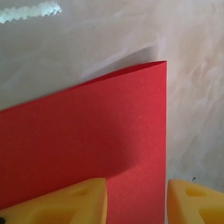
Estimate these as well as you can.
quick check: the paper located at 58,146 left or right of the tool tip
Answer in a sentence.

In this image, the paper located at 58,146 sits on the gripper's left.

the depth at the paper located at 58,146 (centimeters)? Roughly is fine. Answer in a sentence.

The distance from the camera to the paper located at 58,146 is 8 cm.

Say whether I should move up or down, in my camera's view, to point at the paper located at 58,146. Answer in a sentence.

For the jaws to point directly at the paper located at 58,146, the camera frame direction is up.

